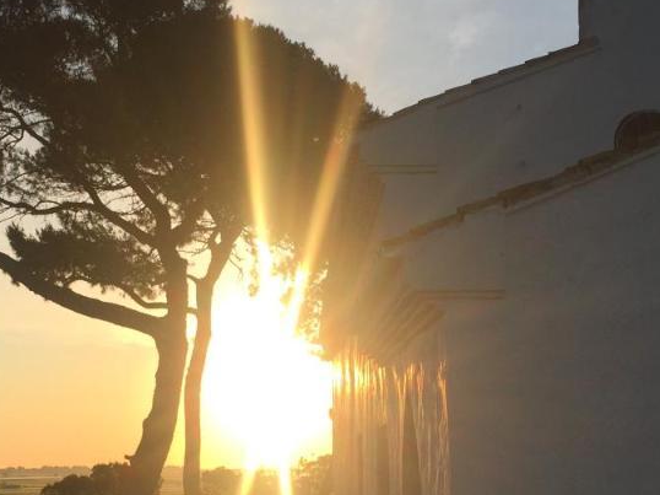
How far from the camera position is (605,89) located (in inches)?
483

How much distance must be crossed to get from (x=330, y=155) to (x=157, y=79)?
408 centimetres

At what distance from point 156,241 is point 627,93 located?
29.4 ft

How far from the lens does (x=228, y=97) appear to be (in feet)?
61.5

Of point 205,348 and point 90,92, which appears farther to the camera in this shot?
point 205,348

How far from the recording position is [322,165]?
20.9 meters

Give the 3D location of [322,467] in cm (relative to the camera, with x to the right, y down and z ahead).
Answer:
(-30, 839, 4422)

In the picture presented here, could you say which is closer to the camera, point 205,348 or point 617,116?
point 617,116

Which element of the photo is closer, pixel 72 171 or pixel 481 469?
pixel 481 469

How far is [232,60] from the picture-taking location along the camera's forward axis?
18.9 metres

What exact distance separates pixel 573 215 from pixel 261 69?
12678mm

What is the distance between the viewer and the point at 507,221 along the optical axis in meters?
7.26

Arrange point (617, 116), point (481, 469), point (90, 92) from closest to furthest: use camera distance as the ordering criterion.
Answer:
1. point (481, 469)
2. point (617, 116)
3. point (90, 92)

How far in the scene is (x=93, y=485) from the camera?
37.8 meters

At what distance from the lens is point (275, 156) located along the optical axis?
1993cm

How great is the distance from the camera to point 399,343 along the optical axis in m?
10.1

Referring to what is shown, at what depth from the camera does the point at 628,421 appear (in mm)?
7138

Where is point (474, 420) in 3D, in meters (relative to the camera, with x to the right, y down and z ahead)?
(0.89, 1.06, 7.16)

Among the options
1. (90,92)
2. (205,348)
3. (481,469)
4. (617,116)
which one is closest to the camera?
(481,469)

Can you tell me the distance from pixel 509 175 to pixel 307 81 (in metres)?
8.94

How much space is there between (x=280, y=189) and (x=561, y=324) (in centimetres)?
1328

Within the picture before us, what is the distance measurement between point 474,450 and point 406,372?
288 cm

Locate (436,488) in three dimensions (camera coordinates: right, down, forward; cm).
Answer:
(74, 167, 804)
